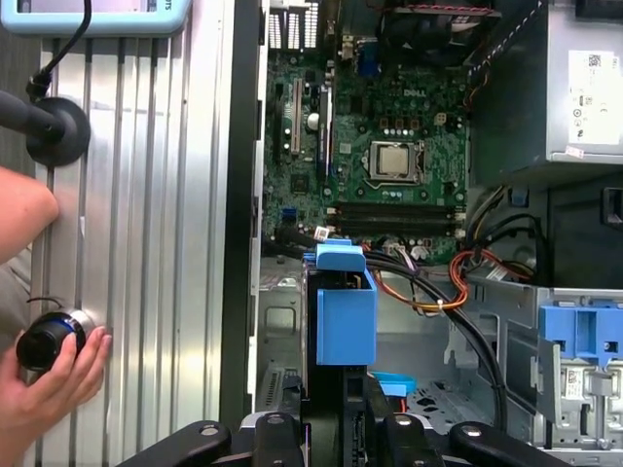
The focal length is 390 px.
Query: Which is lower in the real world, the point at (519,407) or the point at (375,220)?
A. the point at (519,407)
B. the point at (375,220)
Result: B. the point at (375,220)
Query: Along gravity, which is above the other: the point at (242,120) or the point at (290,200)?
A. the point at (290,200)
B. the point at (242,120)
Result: B. the point at (242,120)
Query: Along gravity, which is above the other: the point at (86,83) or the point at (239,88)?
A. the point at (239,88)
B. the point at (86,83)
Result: A. the point at (239,88)
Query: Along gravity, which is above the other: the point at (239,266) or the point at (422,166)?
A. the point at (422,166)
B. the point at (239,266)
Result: B. the point at (239,266)
